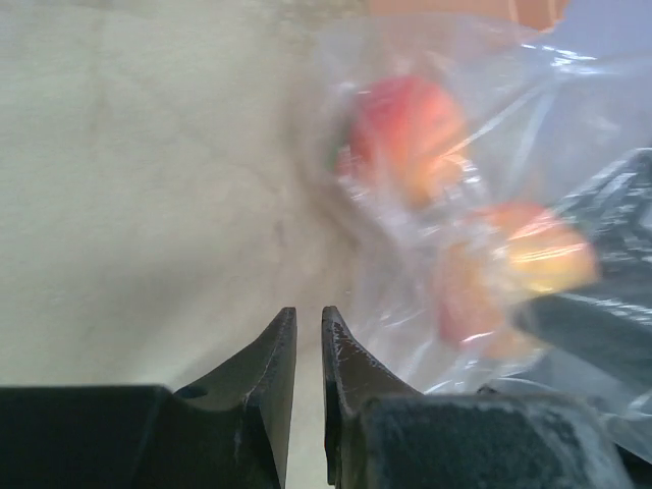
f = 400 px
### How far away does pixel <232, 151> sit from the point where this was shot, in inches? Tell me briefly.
It's about 7.4 inches away.

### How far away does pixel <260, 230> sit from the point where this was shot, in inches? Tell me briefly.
It's about 7.8 inches away.

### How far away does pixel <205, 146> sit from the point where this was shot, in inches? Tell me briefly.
It's about 7.0 inches away.

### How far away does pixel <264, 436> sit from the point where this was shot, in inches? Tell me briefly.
It's about 2.8 inches away.

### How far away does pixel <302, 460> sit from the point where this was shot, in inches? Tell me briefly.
It's about 8.4 inches away.

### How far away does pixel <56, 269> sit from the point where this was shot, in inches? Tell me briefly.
It's about 5.4 inches away.

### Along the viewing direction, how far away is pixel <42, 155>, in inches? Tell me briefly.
Roughly 5.3 inches.

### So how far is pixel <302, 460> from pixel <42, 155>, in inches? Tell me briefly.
Around 7.4 inches, point to point.

